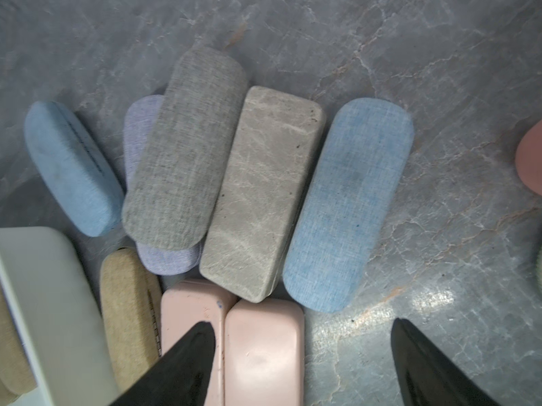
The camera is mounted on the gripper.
Operator: In this image, should the gripper shift left or right to narrow the gap between itself and the blue case at (x=75, y=171)?
Robot: Left.
Operator: what vertical direction in the picture gets the gripper closer to the blue case at (x=75, y=171), down or up?
Robot: Up.
Operator: Ignoring left and right, is the white bin at (x=53, y=306) up or down from the blue case at (x=75, y=171) in the picture?
Robot: Down.
Operator: Is the robot hand farther right than the white bin at (x=53, y=306)?
Robot: Yes.
